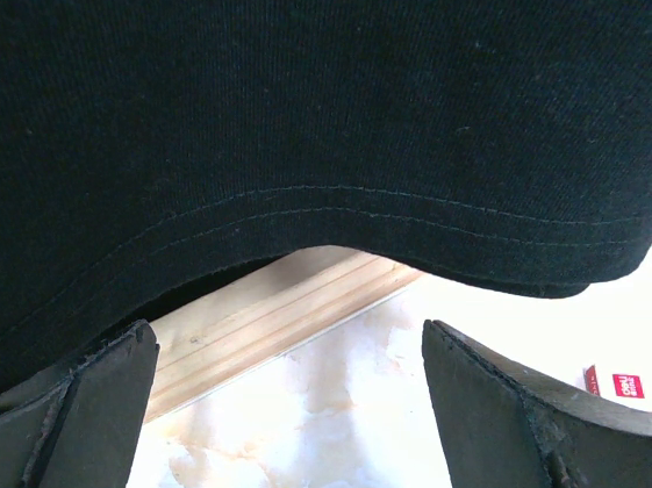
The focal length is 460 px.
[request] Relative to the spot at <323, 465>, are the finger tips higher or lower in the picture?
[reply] higher
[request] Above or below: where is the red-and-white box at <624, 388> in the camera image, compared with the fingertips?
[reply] below
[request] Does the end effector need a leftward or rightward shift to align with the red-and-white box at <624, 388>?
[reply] right
